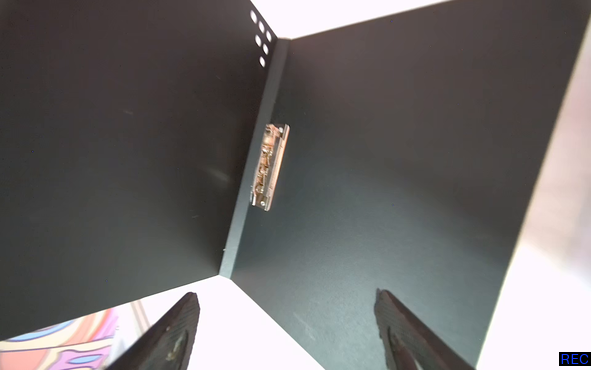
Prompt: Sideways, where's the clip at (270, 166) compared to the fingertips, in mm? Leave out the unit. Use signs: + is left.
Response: +15

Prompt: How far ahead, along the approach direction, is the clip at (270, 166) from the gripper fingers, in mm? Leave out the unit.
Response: 178

